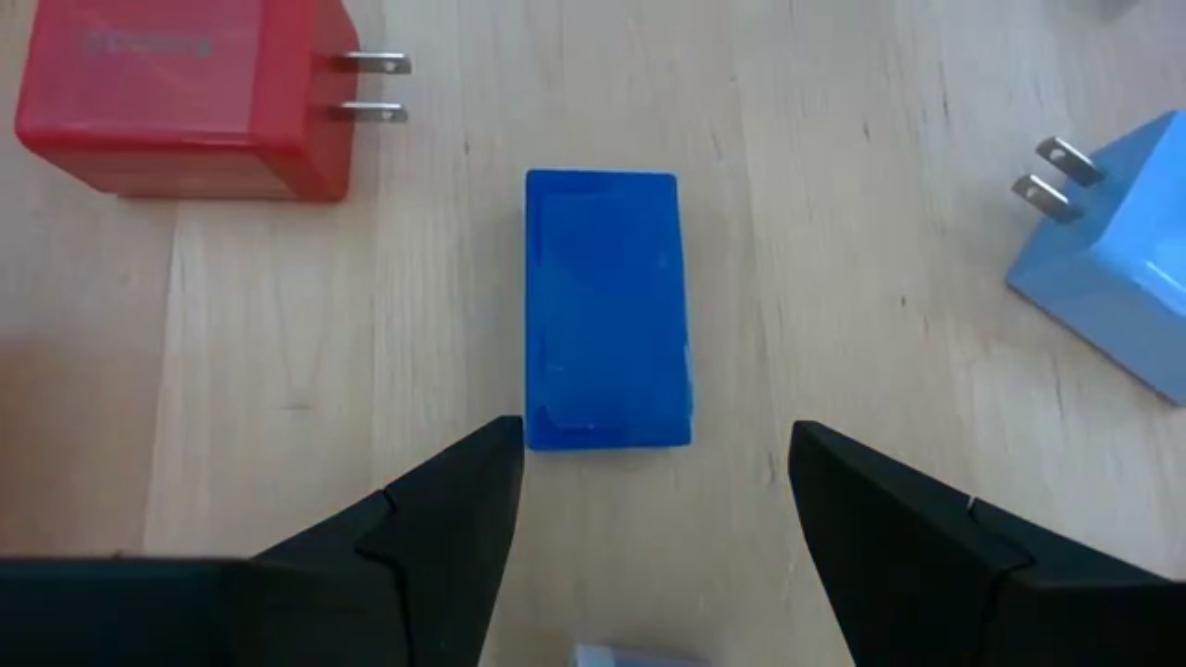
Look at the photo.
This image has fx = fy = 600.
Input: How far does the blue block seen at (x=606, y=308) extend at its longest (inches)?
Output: 2.4 inches.
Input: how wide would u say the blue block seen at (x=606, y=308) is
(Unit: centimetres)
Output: 3.4 centimetres.
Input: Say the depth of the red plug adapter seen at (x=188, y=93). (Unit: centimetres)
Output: 12.1 centimetres.
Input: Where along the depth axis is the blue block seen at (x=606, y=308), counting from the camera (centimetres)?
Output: 12.8 centimetres.
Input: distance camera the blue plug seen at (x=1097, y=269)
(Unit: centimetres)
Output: 13.2 centimetres.
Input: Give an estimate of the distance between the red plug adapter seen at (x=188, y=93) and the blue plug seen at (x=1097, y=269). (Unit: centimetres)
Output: 19.8 centimetres.
